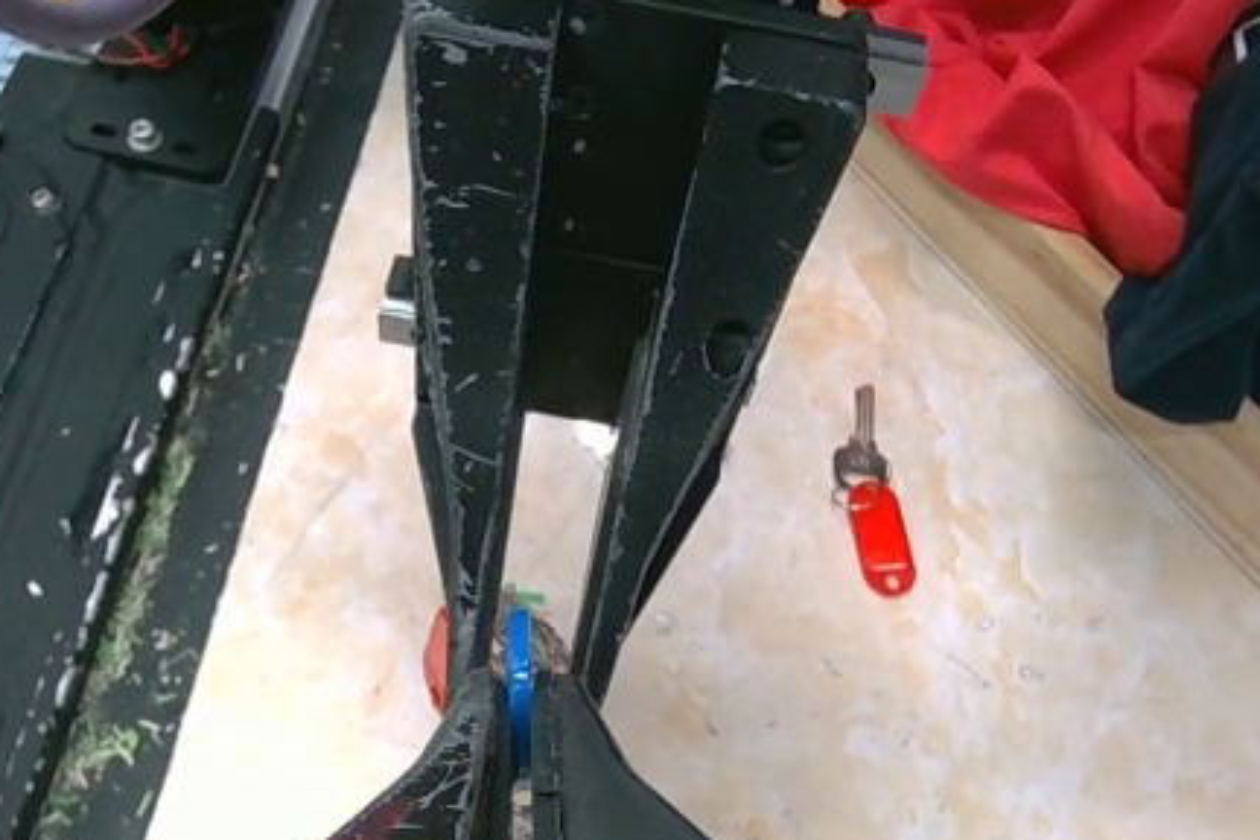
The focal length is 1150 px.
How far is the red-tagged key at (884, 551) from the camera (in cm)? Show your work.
Real span ≈ 4.8 cm
Opposite edges: (867, 482), (895, 596)
Span in pixels = √((895 - 867)² + (596 - 482)²) = 117 px
Depth = focal length × real span / span in pixels = 1150 × 4.8 / 117 = 47.2 cm
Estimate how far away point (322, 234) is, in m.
0.498
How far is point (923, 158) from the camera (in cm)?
47.6
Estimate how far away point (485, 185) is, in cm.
16.9
